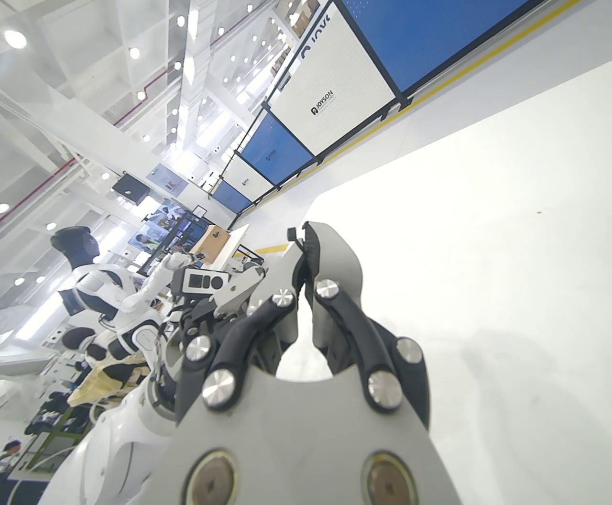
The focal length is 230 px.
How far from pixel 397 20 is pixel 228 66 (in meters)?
4.672

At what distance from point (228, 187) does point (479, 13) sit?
14.672ft

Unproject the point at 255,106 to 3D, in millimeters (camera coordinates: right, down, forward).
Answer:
(-1337, -3216, 5130)

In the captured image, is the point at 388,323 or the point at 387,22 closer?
the point at 388,323

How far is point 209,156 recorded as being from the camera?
5.259 metres

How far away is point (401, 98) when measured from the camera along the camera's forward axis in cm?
214.7

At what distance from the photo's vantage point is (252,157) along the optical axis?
12.470 feet

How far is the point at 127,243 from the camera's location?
4740 millimetres

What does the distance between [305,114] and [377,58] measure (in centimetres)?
100.4

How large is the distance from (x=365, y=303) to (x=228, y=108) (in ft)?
20.076

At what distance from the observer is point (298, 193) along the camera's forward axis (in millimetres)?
3140

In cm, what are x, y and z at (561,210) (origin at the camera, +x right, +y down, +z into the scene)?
(24.9, -3.0, 21.6)

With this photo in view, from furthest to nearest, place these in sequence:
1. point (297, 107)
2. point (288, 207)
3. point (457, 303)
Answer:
1. point (288, 207)
2. point (297, 107)
3. point (457, 303)

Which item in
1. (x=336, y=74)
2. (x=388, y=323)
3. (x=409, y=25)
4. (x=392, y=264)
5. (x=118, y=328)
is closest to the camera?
(x=388, y=323)

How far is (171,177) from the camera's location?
493.0 centimetres

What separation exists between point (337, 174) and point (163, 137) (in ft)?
16.761

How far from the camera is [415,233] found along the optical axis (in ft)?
1.102

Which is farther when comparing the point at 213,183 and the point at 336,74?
the point at 213,183

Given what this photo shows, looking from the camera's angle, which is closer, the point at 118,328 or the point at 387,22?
the point at 118,328

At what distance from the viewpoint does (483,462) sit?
0.523 ft

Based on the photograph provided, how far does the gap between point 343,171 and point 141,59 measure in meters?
5.524

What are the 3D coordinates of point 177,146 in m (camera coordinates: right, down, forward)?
(-3.251, -2.302, 5.158)

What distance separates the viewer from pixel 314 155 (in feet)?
10.601
